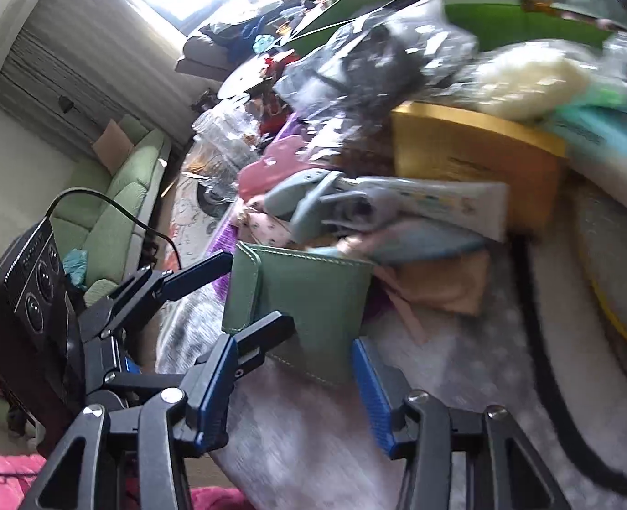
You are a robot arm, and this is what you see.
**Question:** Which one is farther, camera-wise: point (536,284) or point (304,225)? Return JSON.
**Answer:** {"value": "point (304,225)"}

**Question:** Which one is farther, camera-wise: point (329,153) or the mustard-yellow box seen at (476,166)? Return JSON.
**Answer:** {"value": "point (329,153)"}

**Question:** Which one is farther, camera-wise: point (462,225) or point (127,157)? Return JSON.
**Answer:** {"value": "point (127,157)"}

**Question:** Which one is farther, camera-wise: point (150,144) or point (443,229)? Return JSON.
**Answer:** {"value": "point (150,144)"}

